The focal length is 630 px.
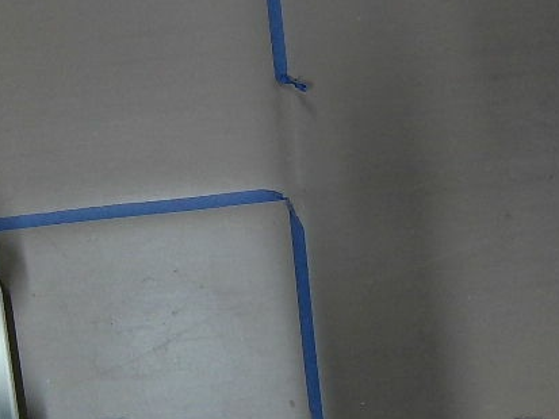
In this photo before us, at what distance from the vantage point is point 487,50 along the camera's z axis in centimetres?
47.1

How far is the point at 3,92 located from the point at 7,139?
0.036m

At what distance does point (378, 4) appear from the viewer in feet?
1.542

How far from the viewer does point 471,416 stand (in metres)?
0.489

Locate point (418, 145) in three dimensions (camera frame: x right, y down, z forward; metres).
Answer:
(0.106, -0.049, 0.476)

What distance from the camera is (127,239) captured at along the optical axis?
0.484m

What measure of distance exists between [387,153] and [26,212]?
28.2 centimetres

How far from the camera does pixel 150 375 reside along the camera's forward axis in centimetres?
49.0

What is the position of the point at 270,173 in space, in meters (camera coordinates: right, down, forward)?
(-0.007, -0.027, 0.479)

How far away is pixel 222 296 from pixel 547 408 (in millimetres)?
266

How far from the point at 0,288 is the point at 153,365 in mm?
133

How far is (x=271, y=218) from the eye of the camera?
481 millimetres

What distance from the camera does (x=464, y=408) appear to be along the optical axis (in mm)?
488

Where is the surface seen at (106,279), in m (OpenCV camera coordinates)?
(-0.134, 0.054, 0.487)

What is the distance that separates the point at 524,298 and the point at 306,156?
0.654 ft

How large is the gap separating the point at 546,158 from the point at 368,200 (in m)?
0.137

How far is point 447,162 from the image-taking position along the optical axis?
477mm

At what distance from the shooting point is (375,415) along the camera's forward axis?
19.27 inches
